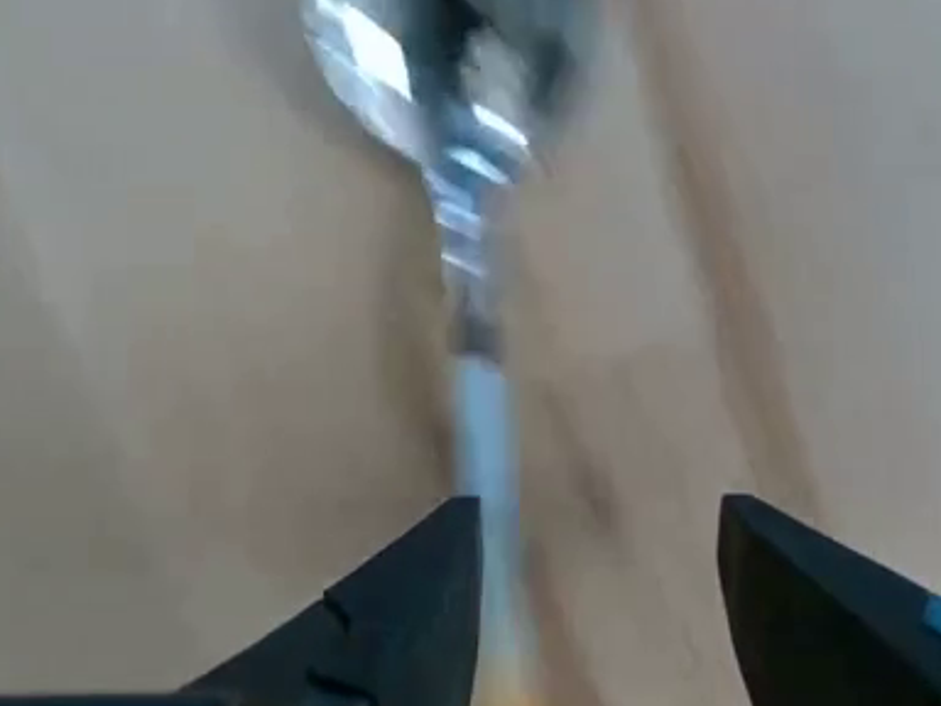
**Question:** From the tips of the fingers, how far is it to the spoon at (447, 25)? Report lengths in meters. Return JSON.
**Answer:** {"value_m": 0.068}

